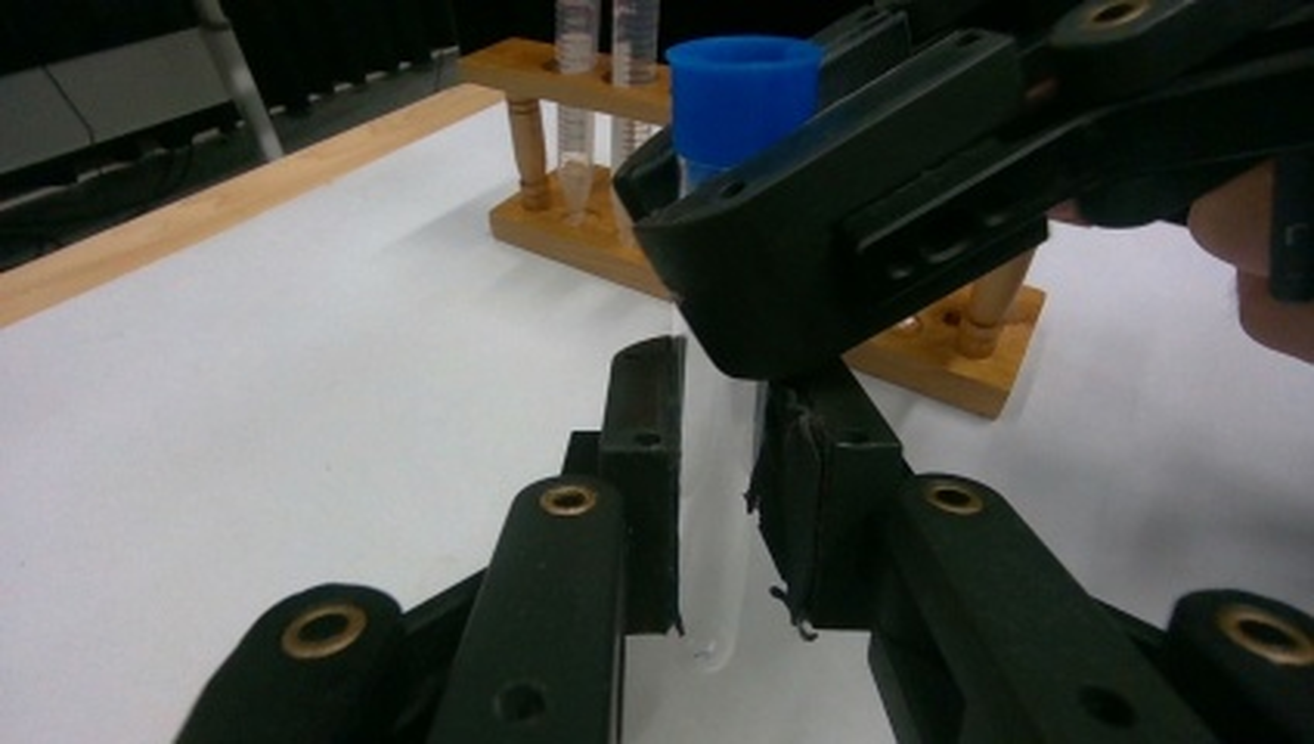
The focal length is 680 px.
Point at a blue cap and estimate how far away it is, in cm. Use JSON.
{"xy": [742, 75], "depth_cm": 6.1}
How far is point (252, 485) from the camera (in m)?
0.223
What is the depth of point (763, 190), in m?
0.066
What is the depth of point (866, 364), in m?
0.254
